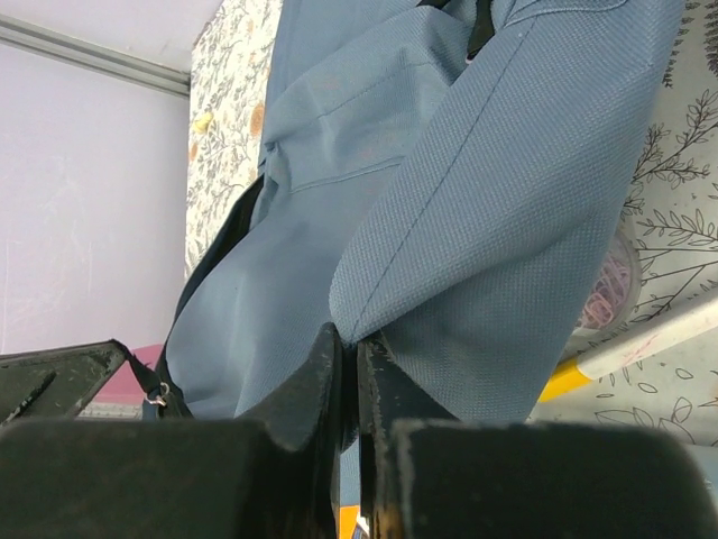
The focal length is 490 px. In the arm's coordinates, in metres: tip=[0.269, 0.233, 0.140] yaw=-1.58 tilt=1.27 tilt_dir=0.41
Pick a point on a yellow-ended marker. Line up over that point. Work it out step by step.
Yellow-ended marker: pixel (682, 319)
Where the gripper would land: (583, 343)
Offset right in the image ≈ 0.044 m
Offset up in the image ≈ 0.007 m
Image right, in the arm's axes = (cos(yaw), sin(yaw)) = (cos(-1.58), sin(-1.58)) = (-0.009, -1.000)
Image up, in the arm's axes = (-sin(yaw), cos(yaw)) = (1.000, -0.009)
Move = offset right · image right + offset up · image up = 0.044 · (-0.009, -1.000) + 0.007 · (1.000, -0.009) = (0.007, -0.044) m
New position = tip + move = (0.269, 0.233) + (0.007, -0.044) = (0.276, 0.189) m
Distance to move = √(0.007² + (-0.044)²) = 0.045 m
Lined up before the move (within 0.02 m)? 0.045 ≥ 0.02, so no
